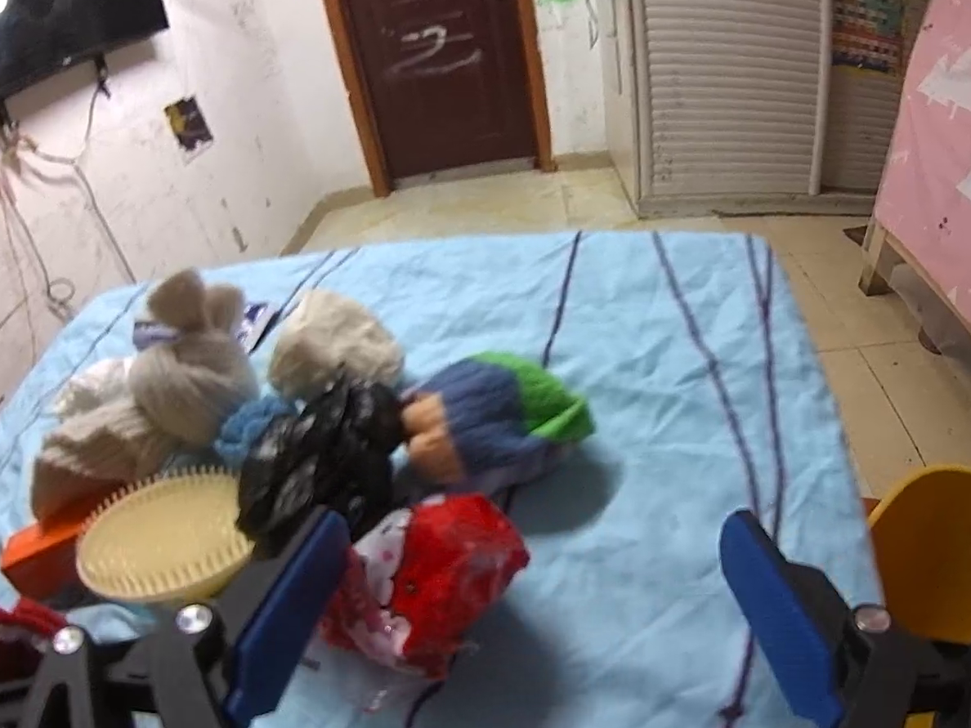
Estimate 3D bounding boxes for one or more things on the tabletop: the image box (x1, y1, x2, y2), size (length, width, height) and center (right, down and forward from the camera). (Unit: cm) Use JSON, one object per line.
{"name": "blue and green knit hat", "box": [417, 352, 595, 493], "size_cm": [4.5, 3.8, 3.2], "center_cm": [0.8, 2.0, 16.3]}

